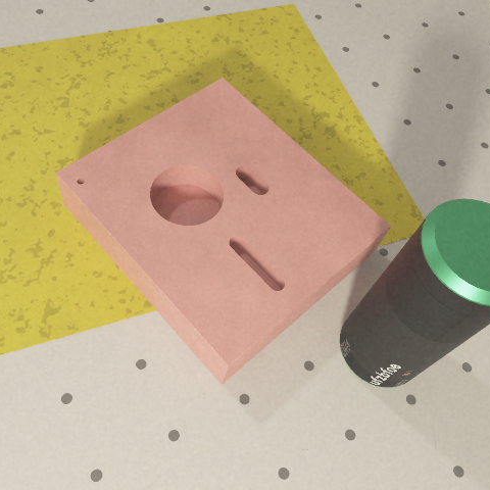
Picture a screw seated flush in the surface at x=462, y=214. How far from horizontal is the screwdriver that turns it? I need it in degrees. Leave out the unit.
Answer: 90
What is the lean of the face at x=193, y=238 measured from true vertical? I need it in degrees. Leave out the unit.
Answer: 90
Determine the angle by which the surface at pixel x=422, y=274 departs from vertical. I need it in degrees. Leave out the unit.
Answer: 0
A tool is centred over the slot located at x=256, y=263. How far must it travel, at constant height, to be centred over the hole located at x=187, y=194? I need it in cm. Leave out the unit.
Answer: 6
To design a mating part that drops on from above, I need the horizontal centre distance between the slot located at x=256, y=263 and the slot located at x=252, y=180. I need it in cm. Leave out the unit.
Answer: 6
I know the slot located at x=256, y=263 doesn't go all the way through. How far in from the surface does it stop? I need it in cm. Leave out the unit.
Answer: 1
